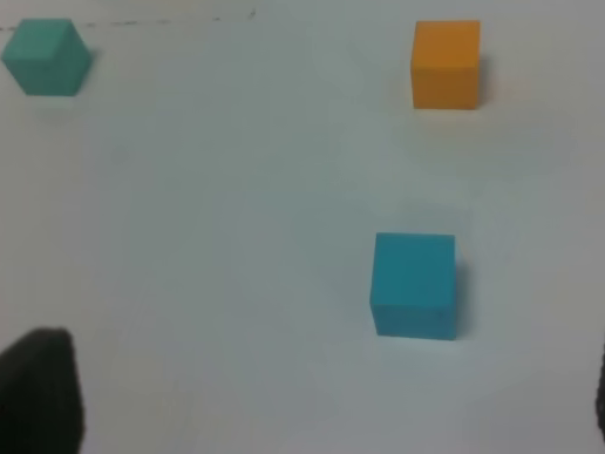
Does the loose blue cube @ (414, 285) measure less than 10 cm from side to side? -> Yes.
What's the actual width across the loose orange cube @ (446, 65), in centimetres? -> 4.1
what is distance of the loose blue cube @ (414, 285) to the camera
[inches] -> 13.9
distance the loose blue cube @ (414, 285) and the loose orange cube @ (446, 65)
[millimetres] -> 150
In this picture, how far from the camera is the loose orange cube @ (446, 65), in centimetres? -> 43.3
